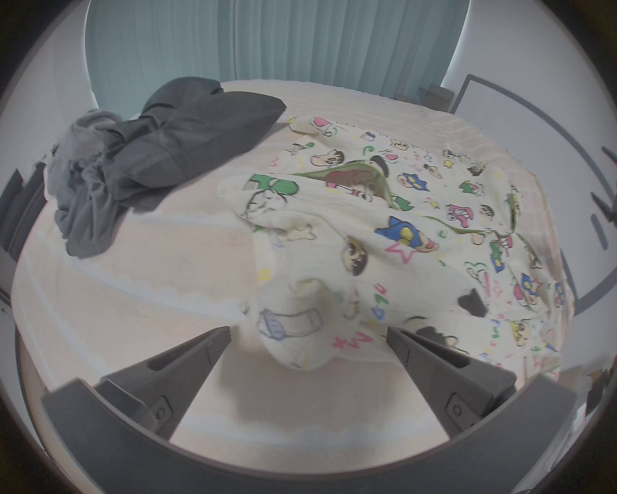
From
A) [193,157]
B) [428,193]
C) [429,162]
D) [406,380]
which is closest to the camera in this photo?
[406,380]

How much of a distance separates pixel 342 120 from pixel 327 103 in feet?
0.62

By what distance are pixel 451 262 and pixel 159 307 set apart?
0.870 feet

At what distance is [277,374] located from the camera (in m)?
0.09

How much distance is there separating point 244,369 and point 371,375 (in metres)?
0.08

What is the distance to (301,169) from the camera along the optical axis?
18.8 centimetres

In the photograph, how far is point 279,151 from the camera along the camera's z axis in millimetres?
216

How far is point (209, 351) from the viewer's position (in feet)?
0.22

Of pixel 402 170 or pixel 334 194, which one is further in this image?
pixel 402 170

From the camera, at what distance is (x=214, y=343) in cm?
7.2

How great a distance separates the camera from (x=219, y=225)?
0.14m

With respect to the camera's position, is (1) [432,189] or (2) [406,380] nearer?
(2) [406,380]

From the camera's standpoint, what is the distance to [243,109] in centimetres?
20.2

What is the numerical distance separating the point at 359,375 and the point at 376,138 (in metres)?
0.36

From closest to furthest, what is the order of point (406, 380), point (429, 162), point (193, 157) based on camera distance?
1. point (406, 380)
2. point (193, 157)
3. point (429, 162)

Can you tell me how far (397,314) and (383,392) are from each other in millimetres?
55

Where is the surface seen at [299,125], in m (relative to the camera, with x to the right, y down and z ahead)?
(-0.013, -0.205, 0.243)

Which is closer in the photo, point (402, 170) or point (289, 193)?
point (289, 193)

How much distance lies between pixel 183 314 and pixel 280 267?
0.264ft

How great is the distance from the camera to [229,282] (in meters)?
0.11

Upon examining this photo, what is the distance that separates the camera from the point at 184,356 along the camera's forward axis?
5.0 cm

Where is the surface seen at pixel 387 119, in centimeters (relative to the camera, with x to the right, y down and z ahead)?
(25.6, -40.8, 41.8)

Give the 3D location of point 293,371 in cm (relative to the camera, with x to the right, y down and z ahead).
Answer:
(-0.9, 7.6, 8.7)
